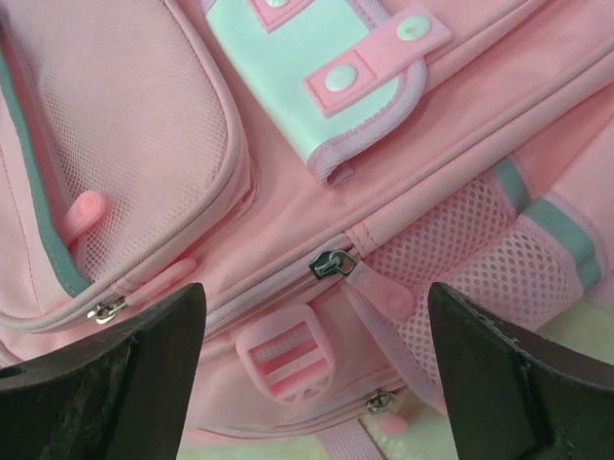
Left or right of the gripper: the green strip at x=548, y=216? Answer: Right.
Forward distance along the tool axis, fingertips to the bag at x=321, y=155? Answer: 4.7 centimeters.
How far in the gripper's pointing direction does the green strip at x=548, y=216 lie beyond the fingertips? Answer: 2.9 centimeters.
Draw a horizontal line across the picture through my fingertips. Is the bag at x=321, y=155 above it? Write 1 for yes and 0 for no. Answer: 1.
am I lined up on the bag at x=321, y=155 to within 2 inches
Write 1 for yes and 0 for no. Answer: 1
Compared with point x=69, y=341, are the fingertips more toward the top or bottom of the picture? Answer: Top.
